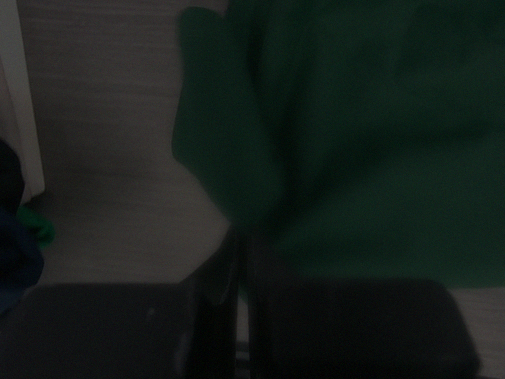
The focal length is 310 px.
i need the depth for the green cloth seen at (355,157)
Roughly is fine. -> 21 cm
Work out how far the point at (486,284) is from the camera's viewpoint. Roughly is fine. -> 22 cm
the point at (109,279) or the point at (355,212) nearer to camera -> The point at (355,212)
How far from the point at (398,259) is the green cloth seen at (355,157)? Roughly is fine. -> 8 cm
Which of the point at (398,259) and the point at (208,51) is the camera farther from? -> The point at (398,259)
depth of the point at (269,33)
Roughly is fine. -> 19 cm
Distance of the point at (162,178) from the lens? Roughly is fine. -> 24 cm
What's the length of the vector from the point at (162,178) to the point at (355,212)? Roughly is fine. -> 15 cm
